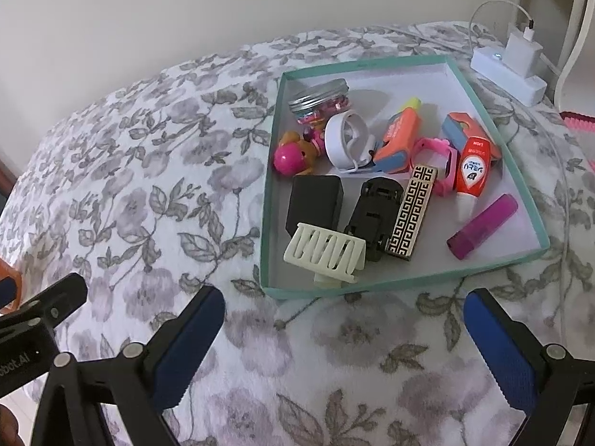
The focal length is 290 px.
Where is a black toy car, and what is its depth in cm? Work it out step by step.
Location: (375, 217)
Edges: (354, 210), (394, 225)
Span in the image = sqrt((394 - 354)^2 + (225 - 210)^2) = 43 px
True span: about 3.5 cm
Distance from the camera = focal length * true span / span in the image = 290 * 3.5 / 43 = 23.6 cm
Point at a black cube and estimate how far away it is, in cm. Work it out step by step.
Location: (315, 201)
Edges: (288, 202), (340, 210)
Span in the image = sqrt((340 - 288)^2 + (210 - 202)^2) = 53 px
True span: about 4.4 cm
Distance from the camera = focal length * true span / span in the image = 290 * 4.4 / 53 = 24.1 cm
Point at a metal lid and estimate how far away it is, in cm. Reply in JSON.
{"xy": [316, 98], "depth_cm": 28.4}
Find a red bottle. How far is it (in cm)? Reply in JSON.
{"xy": [470, 172], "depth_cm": 23.2}
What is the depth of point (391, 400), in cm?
17.4
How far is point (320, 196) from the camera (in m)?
0.242
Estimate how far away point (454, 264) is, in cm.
22.4
